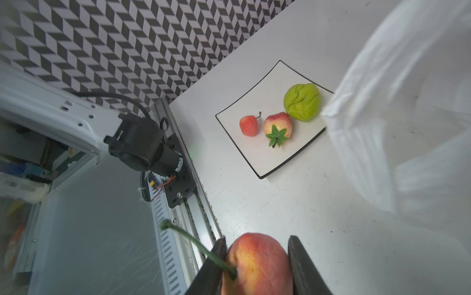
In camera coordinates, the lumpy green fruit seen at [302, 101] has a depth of 31 cm.
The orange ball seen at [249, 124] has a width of 4 cm.
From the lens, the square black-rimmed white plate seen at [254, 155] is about 35 cm away.
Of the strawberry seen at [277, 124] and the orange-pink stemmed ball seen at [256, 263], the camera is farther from the strawberry.
